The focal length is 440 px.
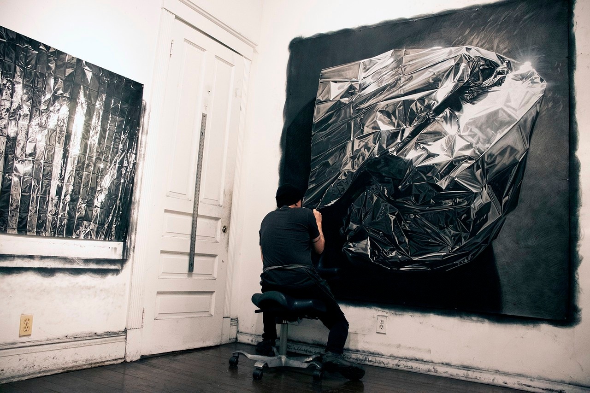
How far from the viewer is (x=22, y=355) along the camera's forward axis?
7.06 feet

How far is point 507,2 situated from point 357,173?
1460mm

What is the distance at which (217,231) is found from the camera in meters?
3.41

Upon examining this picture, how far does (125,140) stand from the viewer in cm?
269

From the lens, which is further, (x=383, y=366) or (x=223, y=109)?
(x=223, y=109)

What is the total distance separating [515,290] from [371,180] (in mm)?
1113

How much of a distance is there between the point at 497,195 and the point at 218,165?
1.98 metres

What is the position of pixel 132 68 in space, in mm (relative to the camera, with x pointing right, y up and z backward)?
(-1009, 798, -2738)

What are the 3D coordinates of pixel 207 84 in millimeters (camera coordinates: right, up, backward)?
(-655, 840, -3297)

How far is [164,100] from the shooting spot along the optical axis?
2.95m

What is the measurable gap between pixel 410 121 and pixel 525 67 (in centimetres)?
75

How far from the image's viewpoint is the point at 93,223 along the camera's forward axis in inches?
98.7

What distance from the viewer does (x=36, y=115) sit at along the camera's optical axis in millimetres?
2215

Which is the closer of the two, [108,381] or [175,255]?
[108,381]

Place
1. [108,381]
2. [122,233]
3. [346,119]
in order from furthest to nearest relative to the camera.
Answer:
1. [346,119]
2. [122,233]
3. [108,381]

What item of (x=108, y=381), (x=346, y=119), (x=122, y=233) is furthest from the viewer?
(x=346, y=119)

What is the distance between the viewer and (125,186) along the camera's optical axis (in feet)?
8.81

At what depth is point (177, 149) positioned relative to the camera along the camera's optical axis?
306 cm

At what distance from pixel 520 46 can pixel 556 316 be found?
1642 millimetres

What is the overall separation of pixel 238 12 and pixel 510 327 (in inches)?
118

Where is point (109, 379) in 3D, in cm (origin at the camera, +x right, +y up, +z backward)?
(-94, -93, -224)

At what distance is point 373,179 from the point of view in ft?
9.97
